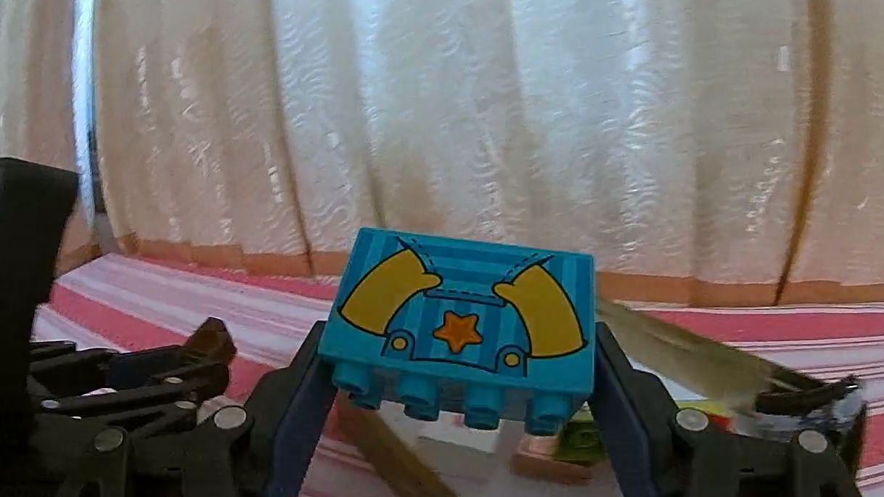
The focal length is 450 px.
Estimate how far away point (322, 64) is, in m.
0.39
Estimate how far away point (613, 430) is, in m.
0.08
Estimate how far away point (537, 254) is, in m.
0.11
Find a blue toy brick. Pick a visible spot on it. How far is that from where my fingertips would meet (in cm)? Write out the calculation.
Where the fingertips would meet: pixel (461, 335), depth ≈ 12.9 cm
Blue toy brick: pixel (479, 330), depth ≈ 9.9 cm
Forward = object depth − fingertip depth = 9.9 − 12.9 = -3.0 cm
Right of the fingertips ≈ 0.4 cm
Down from the fingertips ≈ -1.0 cm
Distance = √(forward² + right² + down²) = √((-3.0)² + 0.4² + (-1.0)²) = 3.2 cm
